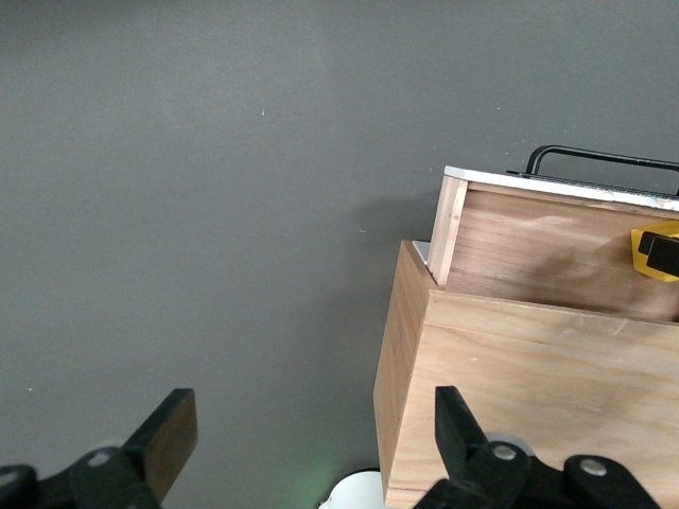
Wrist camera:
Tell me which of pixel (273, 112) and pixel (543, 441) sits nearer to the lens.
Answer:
Pretty sure it's pixel (543, 441).
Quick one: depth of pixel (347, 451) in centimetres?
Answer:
I'd say 68.3 cm.
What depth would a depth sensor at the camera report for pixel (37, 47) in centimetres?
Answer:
51.6 cm or so.
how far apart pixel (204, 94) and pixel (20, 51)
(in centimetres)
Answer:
They're about 23.4 cm apart.
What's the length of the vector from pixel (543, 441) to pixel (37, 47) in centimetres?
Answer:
Estimated: 75.8 cm.
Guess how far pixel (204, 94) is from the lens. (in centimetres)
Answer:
Maybe 53.0 cm.
